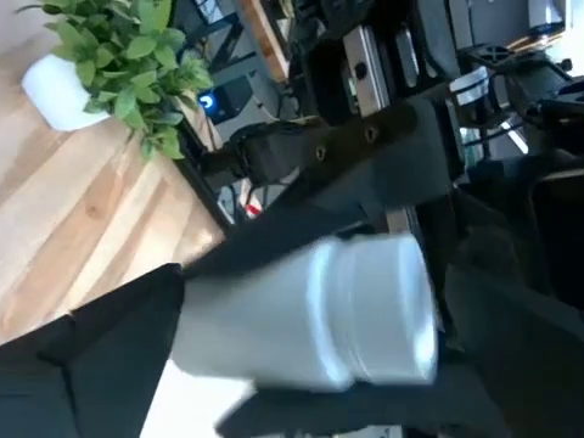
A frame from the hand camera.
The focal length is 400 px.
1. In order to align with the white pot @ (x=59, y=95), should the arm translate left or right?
left
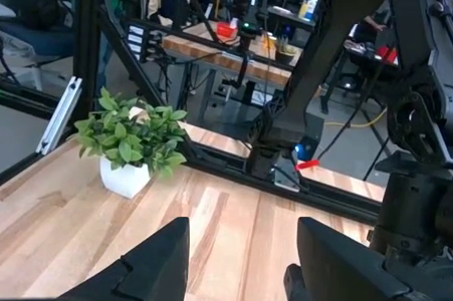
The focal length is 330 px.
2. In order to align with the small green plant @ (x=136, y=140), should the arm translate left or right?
left
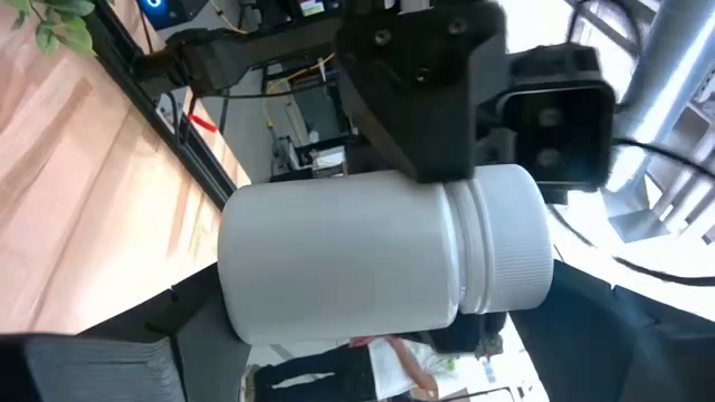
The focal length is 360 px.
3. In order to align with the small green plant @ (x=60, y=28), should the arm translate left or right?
left
